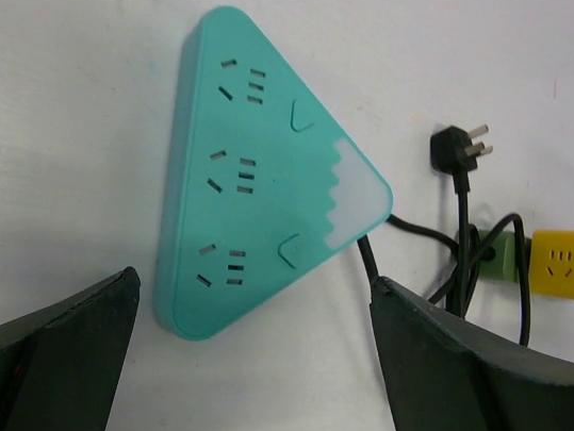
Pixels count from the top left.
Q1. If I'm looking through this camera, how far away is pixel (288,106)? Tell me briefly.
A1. The depth is 20.3 cm.

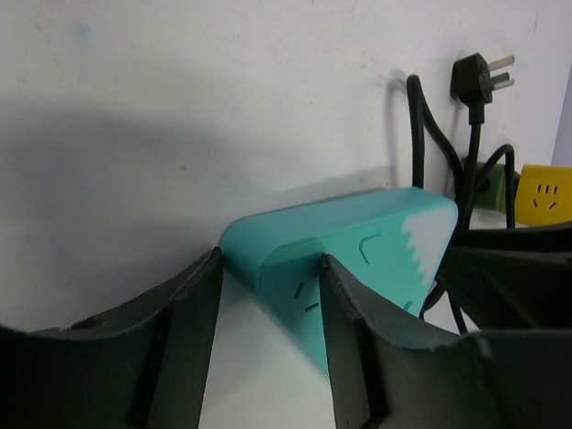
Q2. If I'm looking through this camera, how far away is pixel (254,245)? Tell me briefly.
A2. The depth is 14.1 cm.

